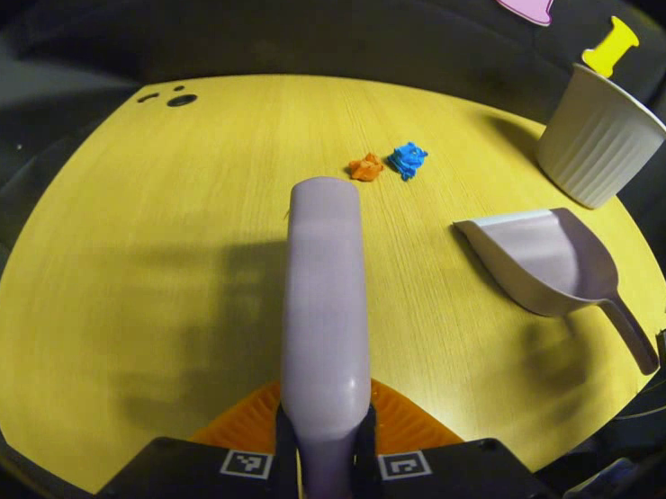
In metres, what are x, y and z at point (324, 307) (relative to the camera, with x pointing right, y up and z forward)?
(-0.003, -0.027, 0.116)

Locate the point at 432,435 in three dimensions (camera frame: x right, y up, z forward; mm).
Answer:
(38, -78, 81)

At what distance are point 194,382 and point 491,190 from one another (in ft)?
1.354

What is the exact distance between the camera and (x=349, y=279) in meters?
0.123

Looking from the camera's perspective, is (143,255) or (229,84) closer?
(143,255)

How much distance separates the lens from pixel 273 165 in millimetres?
306

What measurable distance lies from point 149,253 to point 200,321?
0.296 ft

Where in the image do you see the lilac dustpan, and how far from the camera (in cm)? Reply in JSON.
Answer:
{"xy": [548, 262], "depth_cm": 27.4}

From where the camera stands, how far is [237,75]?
0.467 metres

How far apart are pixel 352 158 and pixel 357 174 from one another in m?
0.043

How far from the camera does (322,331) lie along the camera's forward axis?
0.110 metres

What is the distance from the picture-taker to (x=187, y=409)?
153 mm

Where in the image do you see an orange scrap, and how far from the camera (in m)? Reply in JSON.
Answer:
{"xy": [366, 167], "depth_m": 0.298}

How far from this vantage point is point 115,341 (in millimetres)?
170

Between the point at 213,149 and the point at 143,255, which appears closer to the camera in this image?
the point at 143,255

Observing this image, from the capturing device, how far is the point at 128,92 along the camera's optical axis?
0.414 metres

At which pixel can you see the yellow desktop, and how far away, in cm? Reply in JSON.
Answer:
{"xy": [133, 283], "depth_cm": 20.1}

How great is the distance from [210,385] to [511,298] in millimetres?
280

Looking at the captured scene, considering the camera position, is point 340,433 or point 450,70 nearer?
point 340,433

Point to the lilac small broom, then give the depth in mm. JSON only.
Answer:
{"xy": [325, 283], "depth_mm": 120}

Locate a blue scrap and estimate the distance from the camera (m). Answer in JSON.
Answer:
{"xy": [408, 159], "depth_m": 0.316}

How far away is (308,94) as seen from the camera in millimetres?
434

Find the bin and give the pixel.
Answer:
(599, 138)
